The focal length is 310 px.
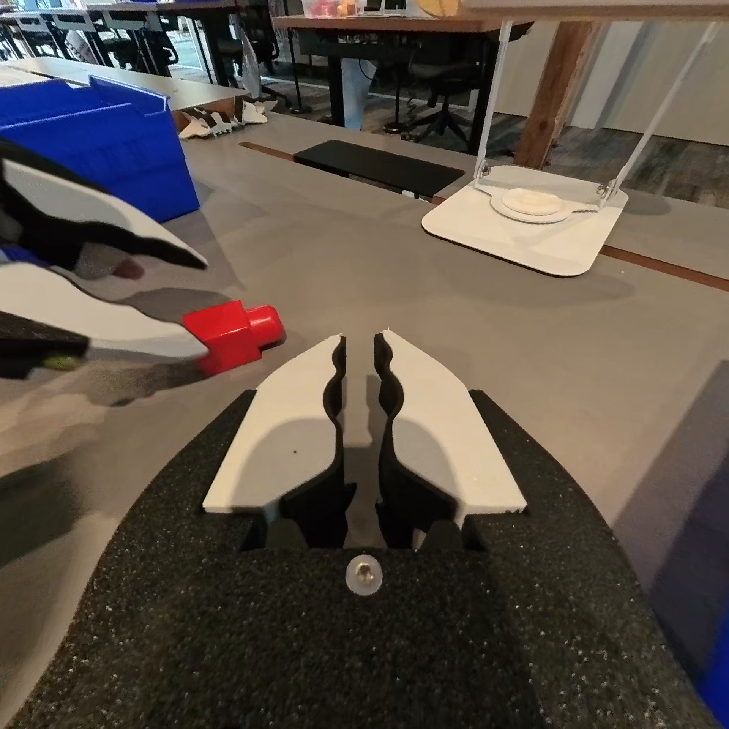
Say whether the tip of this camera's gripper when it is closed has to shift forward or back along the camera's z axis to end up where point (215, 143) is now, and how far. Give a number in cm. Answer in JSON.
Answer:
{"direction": "forward", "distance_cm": 38.6}

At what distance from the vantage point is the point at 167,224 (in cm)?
34.8

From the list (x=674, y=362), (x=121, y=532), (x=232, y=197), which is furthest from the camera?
(x=232, y=197)

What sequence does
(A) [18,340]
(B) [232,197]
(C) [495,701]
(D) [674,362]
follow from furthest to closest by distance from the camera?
(B) [232,197] → (D) [674,362] → (A) [18,340] → (C) [495,701]

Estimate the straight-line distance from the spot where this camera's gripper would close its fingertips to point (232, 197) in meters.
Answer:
0.361

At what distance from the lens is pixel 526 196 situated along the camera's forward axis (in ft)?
1.140

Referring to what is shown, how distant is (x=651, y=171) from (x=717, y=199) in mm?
471

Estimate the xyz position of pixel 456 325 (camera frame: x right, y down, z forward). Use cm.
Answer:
(7.0, -3.0, 23.4)

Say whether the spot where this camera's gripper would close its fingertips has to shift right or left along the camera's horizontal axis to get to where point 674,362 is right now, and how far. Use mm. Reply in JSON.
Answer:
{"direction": "right", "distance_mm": 210}

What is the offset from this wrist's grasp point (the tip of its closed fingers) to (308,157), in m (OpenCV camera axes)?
(-0.086, -0.307, 0.330)

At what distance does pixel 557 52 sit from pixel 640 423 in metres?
2.442

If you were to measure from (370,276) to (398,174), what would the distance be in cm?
23.8

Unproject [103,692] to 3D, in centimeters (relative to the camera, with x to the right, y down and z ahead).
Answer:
(-3.2, 4.1, 3.8)

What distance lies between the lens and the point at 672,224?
1.058 ft

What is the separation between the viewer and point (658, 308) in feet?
0.790

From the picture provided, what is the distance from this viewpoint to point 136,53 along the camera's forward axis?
3.157 m

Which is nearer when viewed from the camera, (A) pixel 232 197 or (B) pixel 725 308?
(B) pixel 725 308

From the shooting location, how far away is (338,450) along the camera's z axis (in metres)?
0.073

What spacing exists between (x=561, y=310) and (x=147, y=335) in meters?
0.281

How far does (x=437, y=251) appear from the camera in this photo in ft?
0.984

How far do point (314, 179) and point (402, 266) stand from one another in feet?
0.779

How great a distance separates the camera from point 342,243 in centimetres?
31.3

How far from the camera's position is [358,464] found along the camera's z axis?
167 mm

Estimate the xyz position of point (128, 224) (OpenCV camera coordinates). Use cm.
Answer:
(-13.0, -7.7, 16.9)

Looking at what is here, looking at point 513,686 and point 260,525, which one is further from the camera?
point 260,525

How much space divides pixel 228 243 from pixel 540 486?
1.129 ft

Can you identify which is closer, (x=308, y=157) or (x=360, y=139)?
(x=308, y=157)
